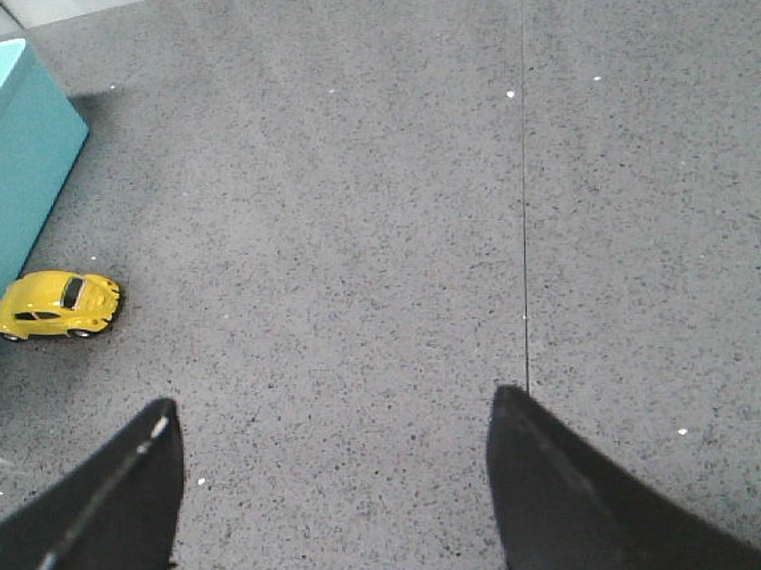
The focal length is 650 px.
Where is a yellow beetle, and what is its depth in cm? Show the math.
Position in the image: (47, 303)
Edge pixels: (53, 272), (56, 334)
Apparent span = √((56 − 53)² + (334 − 272)²) = 62 px
True span ≈ 4.6 cm
Depth = focal length × true span / apparent span = 650 × 4.6 / 62 = 48.2 cm
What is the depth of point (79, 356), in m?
0.490
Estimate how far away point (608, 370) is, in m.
0.352
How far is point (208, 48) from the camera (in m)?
0.646
